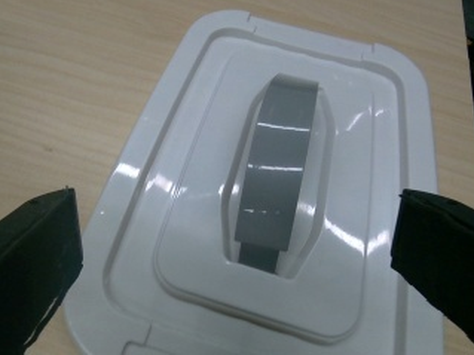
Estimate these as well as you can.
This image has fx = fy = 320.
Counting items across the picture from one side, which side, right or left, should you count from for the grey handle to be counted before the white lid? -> right
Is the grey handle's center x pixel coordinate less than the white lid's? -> no
